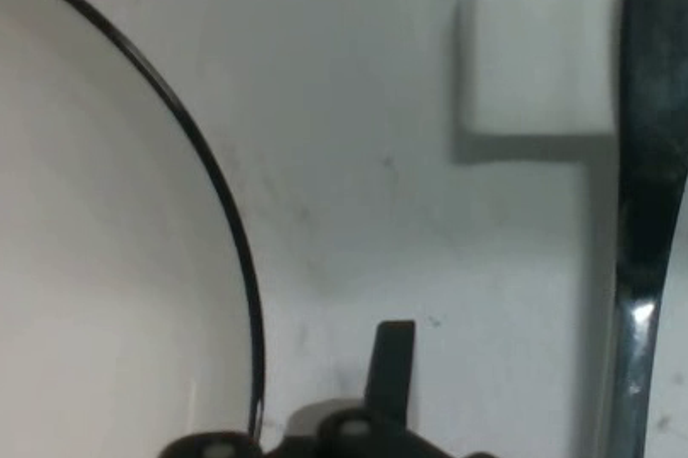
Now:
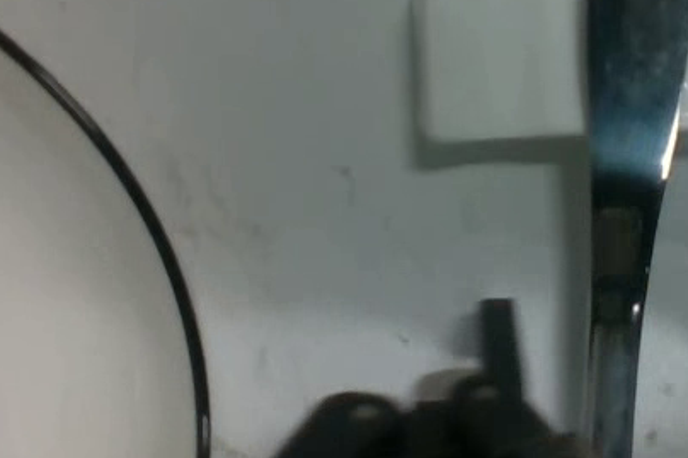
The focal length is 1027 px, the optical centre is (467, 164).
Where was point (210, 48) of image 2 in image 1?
[271, 43]
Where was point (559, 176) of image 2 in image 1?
[587, 174]
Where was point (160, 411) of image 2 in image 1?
[204, 381]
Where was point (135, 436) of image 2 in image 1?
[179, 404]
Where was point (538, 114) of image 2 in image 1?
[572, 114]
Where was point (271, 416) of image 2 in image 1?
[307, 390]
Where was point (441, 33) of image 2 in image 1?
[487, 35]
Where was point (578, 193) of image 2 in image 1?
[602, 191]
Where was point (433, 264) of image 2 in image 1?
[465, 253]
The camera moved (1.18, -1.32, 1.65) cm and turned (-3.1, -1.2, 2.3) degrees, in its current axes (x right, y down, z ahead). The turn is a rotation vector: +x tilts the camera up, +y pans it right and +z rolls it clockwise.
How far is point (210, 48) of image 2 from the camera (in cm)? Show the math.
Match in image 1: (271, 43)
Lens distortion: small
Without the rotation = (271, 43) rotated by (3.1, 1.2, -2.3) degrees = (286, -6)
Parallax in x = 286 - 210 = 76 px
Pixels from centre = 286 - 467 = -181 px
Depth = (focal length × move right - pixels from centre × move ahead) / parallax = (1027 × 1.18 - (-181) × 1.65) / 76 = (1211.86 - (-298.65)) / 76 = 1510.51 / 76 = 19.9 cm
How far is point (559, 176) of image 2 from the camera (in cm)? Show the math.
Match in image 1: (587, 174)
Lens distortion: small
Without the rotation = (587, 174) rotated by (3.1, 1.2, -2.3) degrees = (608, 113)
Parallax in y = 113 - 176 = -63 px
Pixels from centre = 113 - 164 = -51 px
Depth = (focal length × move down - pixels from centre × move ahead) / parallax = (1027 × (-1.32) - (-51) × 1.65) / (-63) = (-1355.64 - (-84.15)) / (-63) = -1271.49 / (-63) = 20.2 cm
